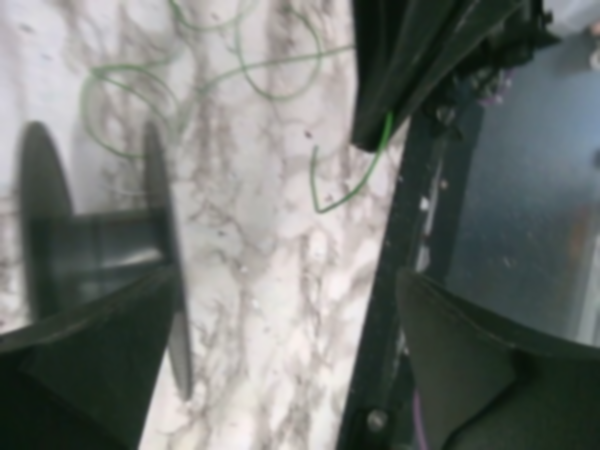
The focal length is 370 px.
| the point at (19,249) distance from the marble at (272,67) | 12.0 in. |
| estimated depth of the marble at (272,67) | 16.1 in. |
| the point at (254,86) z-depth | 15.8 in. |
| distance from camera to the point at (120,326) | 4.0 in. |
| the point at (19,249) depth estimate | 12.4 in. |
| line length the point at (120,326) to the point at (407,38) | 5.2 in. |
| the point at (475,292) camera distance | 22.4 in. |
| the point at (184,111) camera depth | 14.6 in. |
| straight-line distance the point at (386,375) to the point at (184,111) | 16.4 in. |
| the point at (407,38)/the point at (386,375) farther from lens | The point at (386,375). |
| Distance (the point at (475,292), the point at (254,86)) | 17.4 in. |
